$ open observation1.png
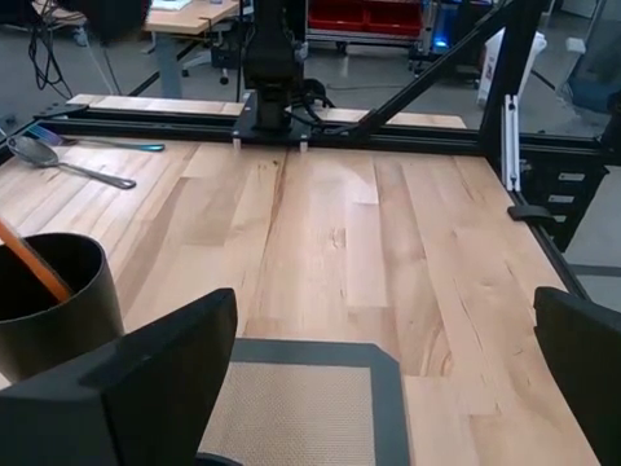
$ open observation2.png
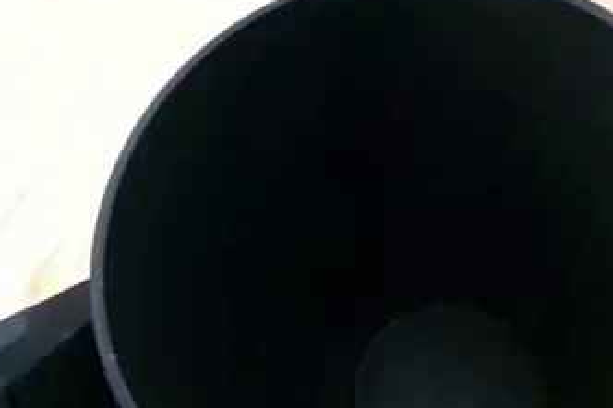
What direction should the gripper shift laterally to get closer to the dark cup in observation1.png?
Left

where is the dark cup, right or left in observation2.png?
Right

